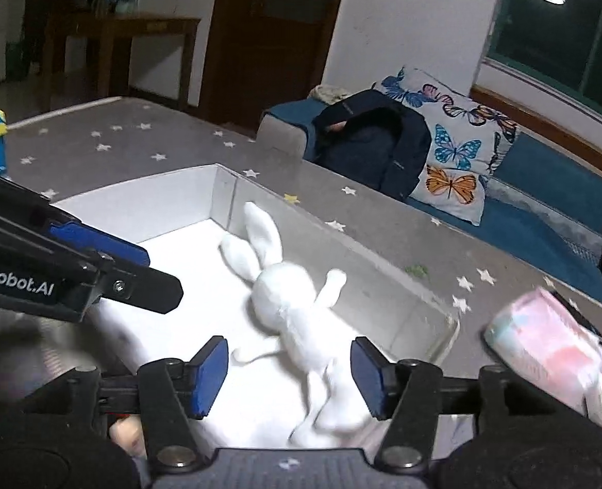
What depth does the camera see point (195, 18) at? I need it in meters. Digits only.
2.164
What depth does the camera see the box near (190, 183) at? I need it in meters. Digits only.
0.375
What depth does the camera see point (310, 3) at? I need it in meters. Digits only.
2.097
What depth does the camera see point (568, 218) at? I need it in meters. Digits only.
1.496
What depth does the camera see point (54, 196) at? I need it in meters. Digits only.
0.397
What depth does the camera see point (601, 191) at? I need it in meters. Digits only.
1.417
